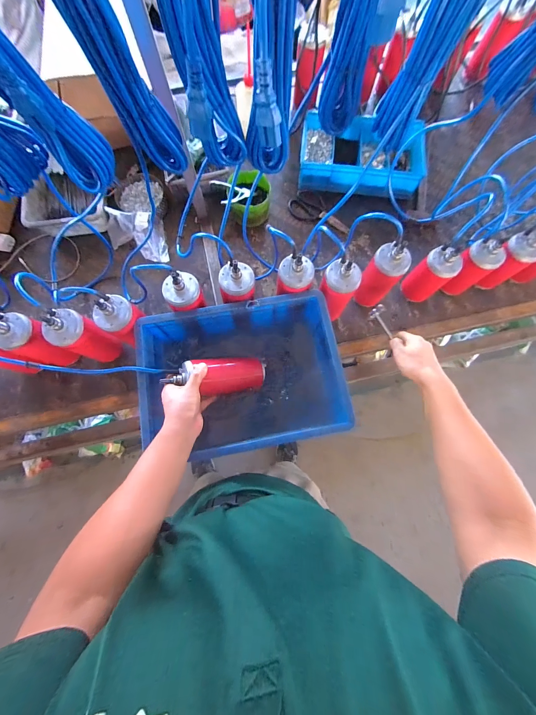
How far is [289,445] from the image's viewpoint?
1292 millimetres

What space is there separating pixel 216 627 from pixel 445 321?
0.78 m

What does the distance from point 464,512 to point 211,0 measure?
64.1 cm

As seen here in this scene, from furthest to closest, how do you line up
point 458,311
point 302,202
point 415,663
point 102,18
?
1. point 302,202
2. point 458,311
3. point 102,18
4. point 415,663

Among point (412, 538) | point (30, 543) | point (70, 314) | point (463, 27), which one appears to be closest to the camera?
point (463, 27)

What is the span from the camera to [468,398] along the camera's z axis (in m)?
1.60

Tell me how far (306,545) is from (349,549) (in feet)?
0.17

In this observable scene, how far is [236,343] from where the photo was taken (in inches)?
24.28

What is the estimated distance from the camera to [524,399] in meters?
1.50

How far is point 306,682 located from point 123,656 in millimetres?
133

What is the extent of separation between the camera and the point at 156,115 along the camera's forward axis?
36.0 cm

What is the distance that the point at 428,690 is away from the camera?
183mm

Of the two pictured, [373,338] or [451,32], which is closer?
[451,32]

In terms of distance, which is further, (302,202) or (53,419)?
(302,202)

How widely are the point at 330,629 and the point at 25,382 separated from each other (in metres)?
0.78

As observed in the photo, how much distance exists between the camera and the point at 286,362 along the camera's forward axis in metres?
0.60

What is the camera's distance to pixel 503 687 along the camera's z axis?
0.604 feet

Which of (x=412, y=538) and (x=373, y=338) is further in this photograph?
(x=412, y=538)

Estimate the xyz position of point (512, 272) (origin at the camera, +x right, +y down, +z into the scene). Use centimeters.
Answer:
(60.1, -20.8, 66.1)

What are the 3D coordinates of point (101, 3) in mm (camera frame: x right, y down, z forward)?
(-164, -348, 264)

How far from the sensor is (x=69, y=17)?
255 millimetres

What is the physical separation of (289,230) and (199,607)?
31.95 inches

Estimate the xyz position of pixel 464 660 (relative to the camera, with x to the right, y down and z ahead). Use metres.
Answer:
(0.150, 0.231, 0.205)
